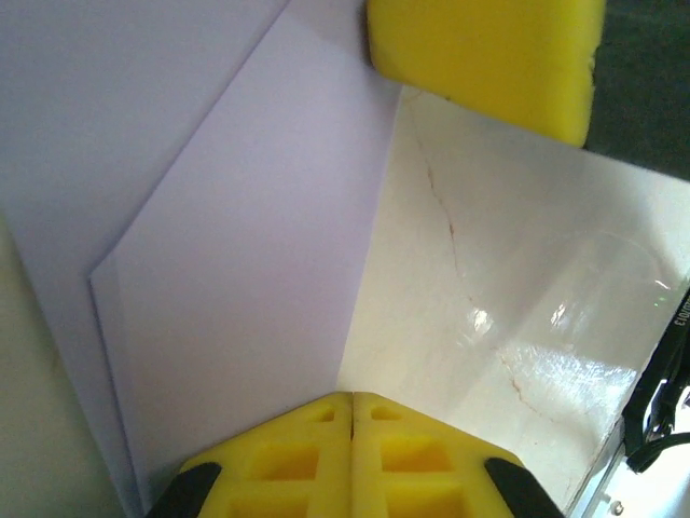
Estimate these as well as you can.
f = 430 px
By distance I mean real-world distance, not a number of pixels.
the point at column 228, row 171–the point at column 52, row 158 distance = 2.3cm
real distance the point at column 323, row 27 to the point at column 254, row 32 = 1.3cm
the point at column 228, row 171 distance from viewpoint = 6.6cm
the point at column 323, row 27 z-depth = 7.1cm
nearest pick (the point at column 587, row 438, the point at column 414, row 97) = the point at column 414, row 97
